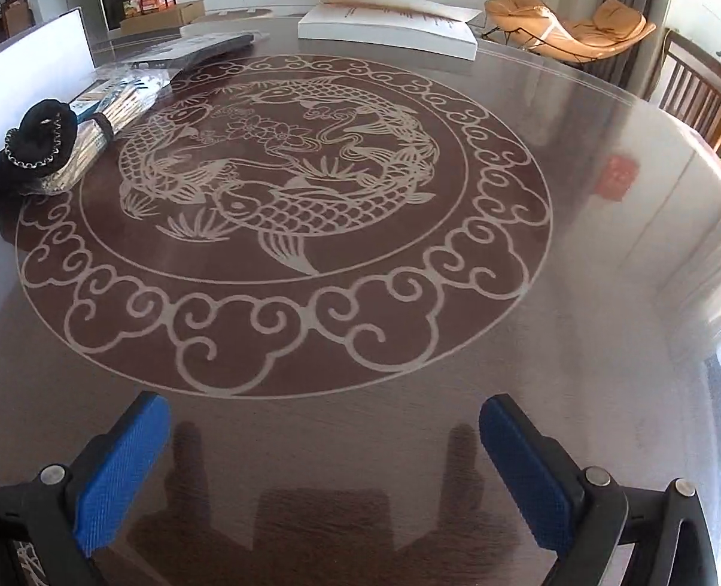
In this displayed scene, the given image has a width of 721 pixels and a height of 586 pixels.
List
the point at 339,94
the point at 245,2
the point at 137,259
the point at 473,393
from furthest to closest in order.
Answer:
the point at 245,2
the point at 339,94
the point at 137,259
the point at 473,393

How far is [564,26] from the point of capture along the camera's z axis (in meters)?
1.486

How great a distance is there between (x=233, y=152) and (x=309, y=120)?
2.40 inches

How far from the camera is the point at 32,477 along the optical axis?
8.9 centimetres

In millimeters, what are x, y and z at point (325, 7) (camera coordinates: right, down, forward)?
(-35, -376, 379)

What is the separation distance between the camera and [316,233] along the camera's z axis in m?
0.171

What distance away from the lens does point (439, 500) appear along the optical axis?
0.109m

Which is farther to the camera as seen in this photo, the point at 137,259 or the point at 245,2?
the point at 245,2

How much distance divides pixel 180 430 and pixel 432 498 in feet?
0.297

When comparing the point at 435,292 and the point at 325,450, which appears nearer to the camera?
the point at 325,450

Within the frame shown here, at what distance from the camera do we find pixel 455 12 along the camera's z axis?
1.205 ft

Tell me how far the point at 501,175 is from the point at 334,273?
0.133 meters

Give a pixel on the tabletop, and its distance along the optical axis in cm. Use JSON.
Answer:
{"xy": [586, 249], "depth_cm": 18.5}

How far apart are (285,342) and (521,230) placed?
13.7cm

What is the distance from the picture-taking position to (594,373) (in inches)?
5.53

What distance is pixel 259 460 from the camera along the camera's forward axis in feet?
0.367

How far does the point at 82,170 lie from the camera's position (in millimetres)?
184

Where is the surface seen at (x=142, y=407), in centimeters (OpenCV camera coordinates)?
(-6.2, 3.4, 8.9)
